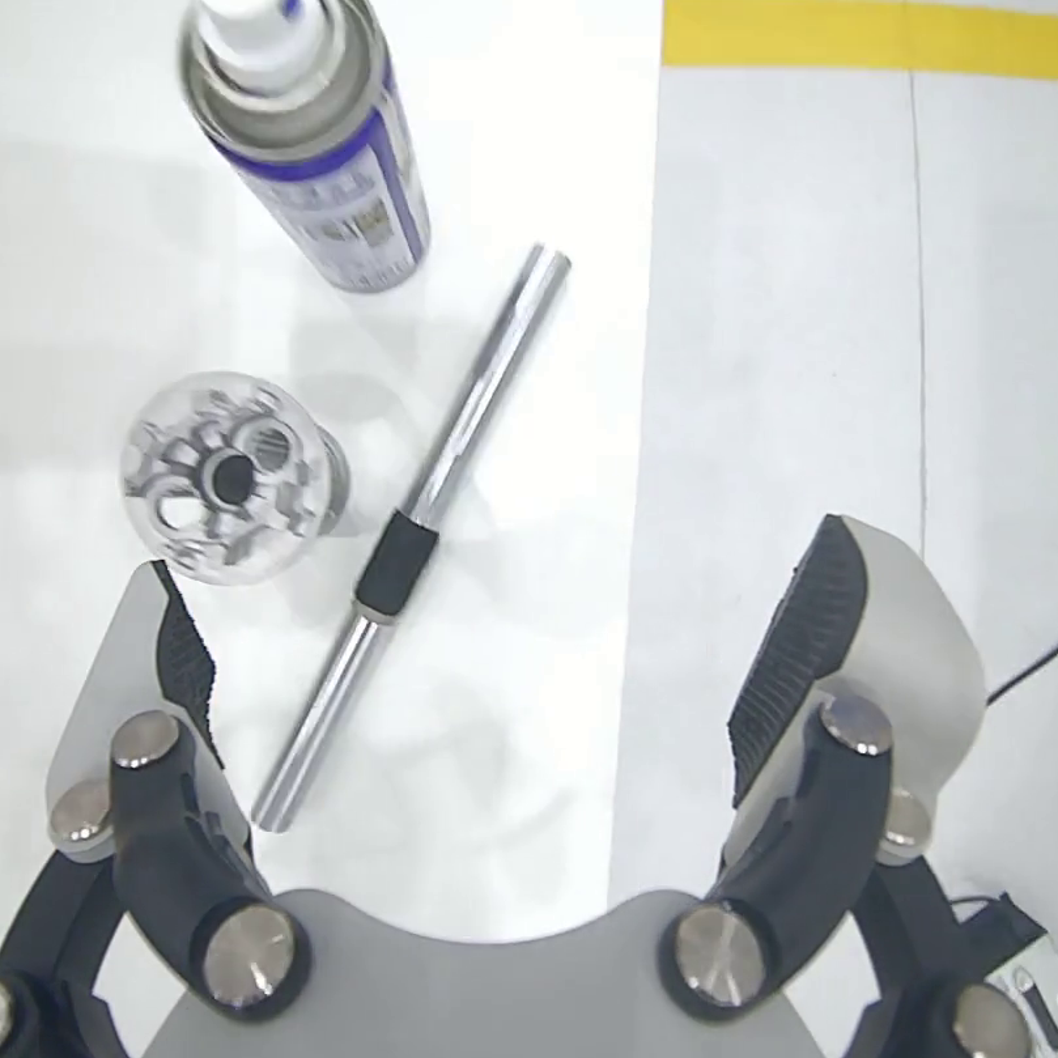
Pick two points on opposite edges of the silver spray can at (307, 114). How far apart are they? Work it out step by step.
Physical size ≈ 4.0 cm
Edges: (210, 140), (396, 92)
Size in pixels = √((396 - 210)² + (140 - 92)²) = 192 px
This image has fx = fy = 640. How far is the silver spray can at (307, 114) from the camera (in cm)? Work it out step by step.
Distance = focal length × physical size / size in pixels = 640 × 4.0 / 192 = 13.3 cm
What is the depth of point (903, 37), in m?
0.773
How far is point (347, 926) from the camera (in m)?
0.064
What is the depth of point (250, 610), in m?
0.237
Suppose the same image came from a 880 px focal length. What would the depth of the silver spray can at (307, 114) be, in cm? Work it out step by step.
Distance = focal length × physical size / size in pixels = 880 × 4.0 / 192 = 18.3 cm
